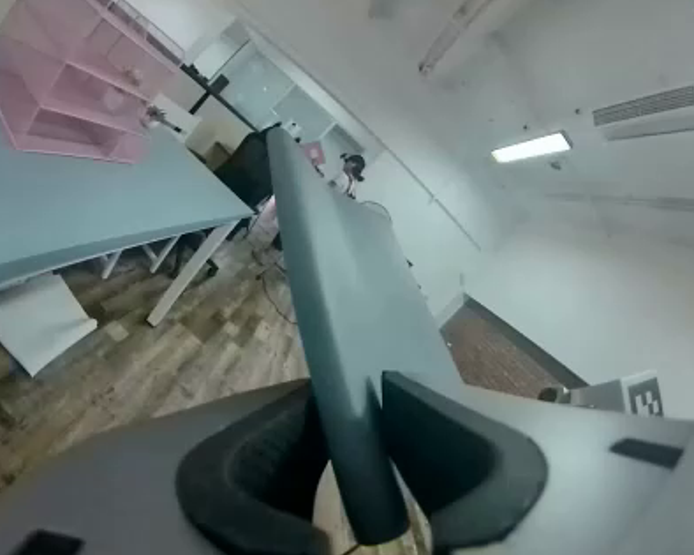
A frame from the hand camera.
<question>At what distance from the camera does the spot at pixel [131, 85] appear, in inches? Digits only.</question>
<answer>13.4</answer>
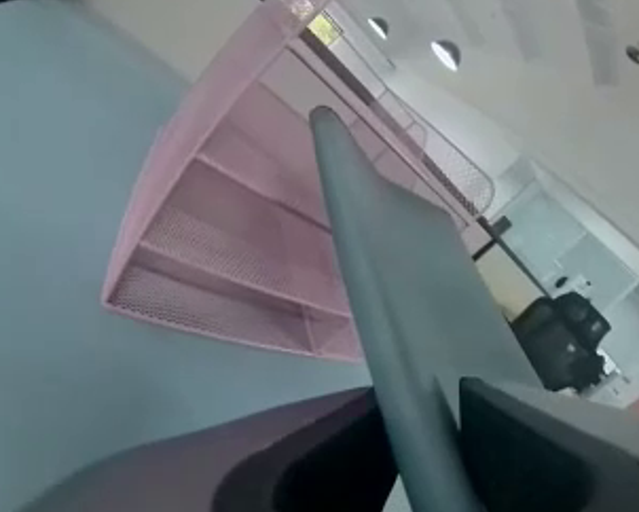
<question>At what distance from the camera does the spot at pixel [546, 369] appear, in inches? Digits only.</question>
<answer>49.3</answer>
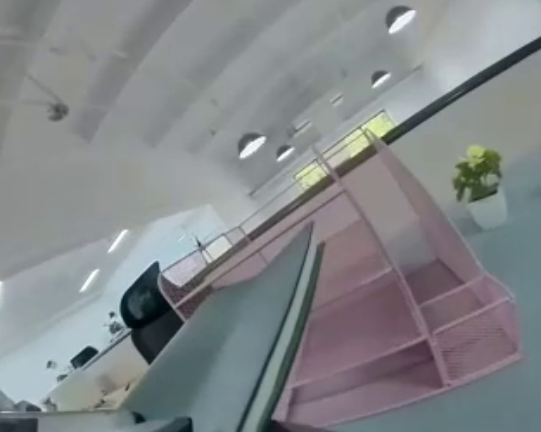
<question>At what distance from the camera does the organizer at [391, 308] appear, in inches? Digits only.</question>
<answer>17.0</answer>
